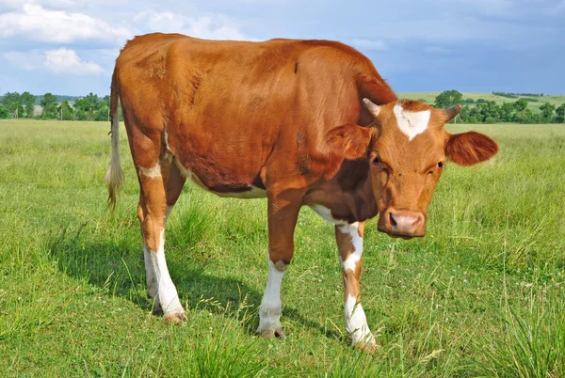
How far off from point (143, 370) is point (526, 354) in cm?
239

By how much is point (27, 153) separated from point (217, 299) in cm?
1298

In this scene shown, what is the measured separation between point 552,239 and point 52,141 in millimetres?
19109

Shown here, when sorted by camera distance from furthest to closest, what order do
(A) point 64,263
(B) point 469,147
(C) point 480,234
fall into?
(C) point 480,234 → (A) point 64,263 → (B) point 469,147

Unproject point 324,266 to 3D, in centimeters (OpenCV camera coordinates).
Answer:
(50, 93, 666)

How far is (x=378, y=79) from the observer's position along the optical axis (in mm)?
4656

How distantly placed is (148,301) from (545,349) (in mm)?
3735

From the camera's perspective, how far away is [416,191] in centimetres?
375

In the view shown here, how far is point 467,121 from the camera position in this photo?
7631cm

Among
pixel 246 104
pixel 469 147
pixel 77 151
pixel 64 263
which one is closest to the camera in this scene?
pixel 469 147

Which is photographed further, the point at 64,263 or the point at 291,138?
the point at 64,263

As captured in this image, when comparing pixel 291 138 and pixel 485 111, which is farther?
pixel 485 111

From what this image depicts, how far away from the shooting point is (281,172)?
4547 millimetres

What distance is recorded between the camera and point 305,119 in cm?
451

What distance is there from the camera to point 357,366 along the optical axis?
10.3 feet

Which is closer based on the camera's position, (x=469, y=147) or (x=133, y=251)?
(x=469, y=147)

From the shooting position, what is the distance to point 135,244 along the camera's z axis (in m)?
6.98

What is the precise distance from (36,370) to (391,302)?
3.27 m

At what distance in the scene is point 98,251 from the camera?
670cm

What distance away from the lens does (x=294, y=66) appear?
15.7 feet

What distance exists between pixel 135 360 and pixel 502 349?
260cm

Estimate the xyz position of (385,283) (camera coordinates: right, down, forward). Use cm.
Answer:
(114, 105, 615)

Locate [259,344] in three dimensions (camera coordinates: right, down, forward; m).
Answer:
(-0.19, 1.26, 4.49)
